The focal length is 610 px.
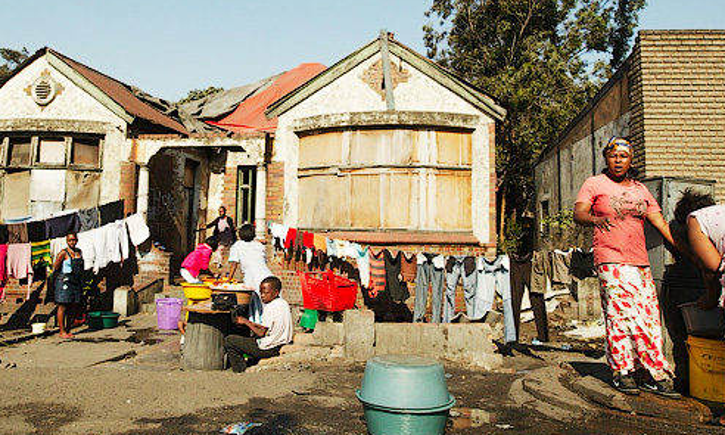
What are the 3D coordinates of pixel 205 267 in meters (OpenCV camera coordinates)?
(-2.58, 0.82, 9.72)

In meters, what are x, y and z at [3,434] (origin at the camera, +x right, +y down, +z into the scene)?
(-2.68, 1.62, 4.25)

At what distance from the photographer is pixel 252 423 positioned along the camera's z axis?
15.6ft

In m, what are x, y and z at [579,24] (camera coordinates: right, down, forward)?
(7.17, -6.45, 21.71)

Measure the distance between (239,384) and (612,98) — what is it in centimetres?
1043

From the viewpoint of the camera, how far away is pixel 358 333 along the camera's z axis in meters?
7.72

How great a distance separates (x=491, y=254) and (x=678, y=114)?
161 inches

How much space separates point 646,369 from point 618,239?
1.09m

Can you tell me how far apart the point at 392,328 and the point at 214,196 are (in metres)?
7.24

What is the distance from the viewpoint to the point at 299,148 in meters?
11.7

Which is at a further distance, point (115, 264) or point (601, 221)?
point (115, 264)

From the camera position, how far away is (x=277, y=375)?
6.79 metres

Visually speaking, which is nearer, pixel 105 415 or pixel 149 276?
pixel 105 415

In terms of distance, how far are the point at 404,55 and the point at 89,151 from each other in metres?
6.68

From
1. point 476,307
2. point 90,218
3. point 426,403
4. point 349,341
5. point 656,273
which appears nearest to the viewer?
point 426,403

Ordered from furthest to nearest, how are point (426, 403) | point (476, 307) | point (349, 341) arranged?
point (476, 307), point (349, 341), point (426, 403)

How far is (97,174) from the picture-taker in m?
12.1

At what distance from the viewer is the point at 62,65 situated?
12.3 m

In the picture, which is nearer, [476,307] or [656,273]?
[656,273]

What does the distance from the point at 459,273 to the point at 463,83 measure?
12.9ft

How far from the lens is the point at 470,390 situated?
630cm

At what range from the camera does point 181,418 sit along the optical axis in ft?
16.2

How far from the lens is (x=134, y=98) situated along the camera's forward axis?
45.7 feet
